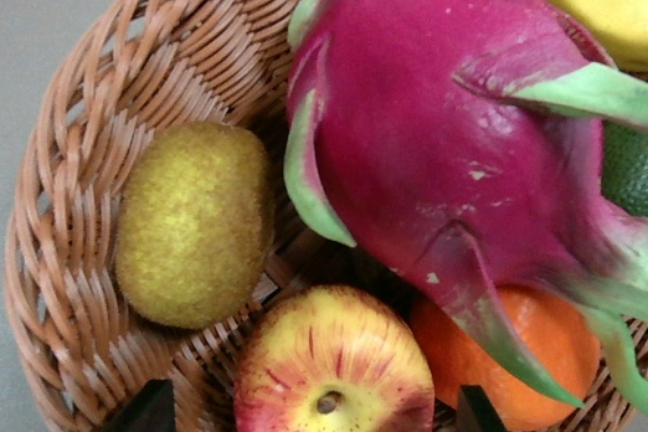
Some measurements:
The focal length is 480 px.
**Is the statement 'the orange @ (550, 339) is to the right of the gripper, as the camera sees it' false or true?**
true

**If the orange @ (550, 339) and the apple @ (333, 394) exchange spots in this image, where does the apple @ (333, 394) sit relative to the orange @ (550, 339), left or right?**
right

